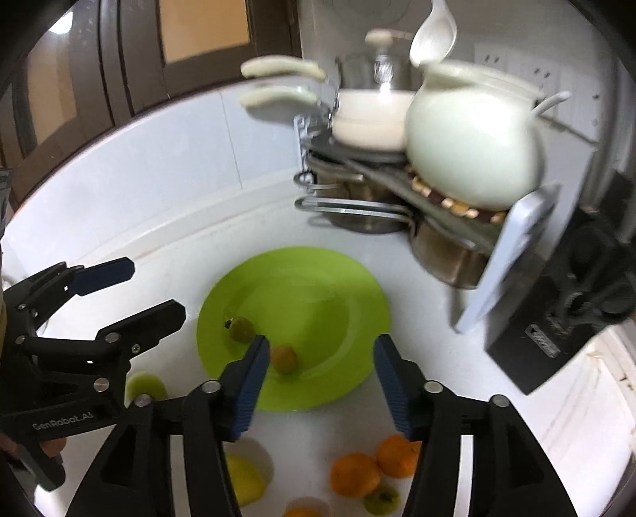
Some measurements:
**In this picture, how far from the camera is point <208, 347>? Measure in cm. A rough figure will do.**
24

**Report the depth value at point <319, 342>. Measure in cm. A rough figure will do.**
25

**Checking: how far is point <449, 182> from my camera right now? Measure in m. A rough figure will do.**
0.18

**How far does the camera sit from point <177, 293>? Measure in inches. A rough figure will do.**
13

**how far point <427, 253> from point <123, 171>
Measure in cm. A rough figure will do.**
52

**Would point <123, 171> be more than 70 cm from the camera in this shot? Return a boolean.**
false

